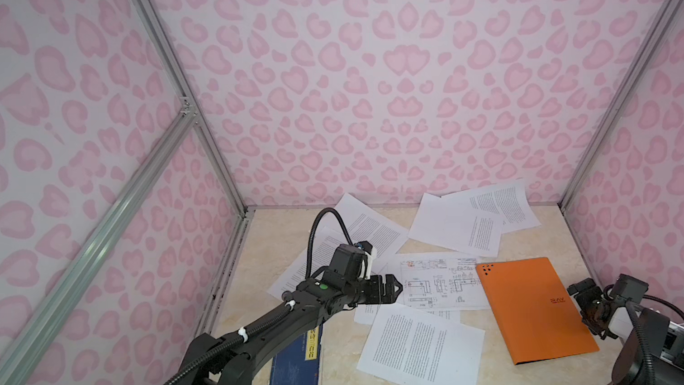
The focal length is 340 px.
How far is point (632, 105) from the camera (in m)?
0.928
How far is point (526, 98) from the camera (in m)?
0.960
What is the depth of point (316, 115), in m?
1.000
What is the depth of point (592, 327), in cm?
86.2
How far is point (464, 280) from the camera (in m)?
1.034
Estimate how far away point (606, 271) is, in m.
1.055
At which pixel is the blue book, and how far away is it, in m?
(296, 370), 0.854 m
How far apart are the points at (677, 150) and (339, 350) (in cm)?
96.2
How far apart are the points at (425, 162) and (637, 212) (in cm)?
62.0
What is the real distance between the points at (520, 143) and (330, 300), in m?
0.811
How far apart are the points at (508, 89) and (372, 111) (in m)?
0.387
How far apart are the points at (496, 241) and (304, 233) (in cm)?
65.6
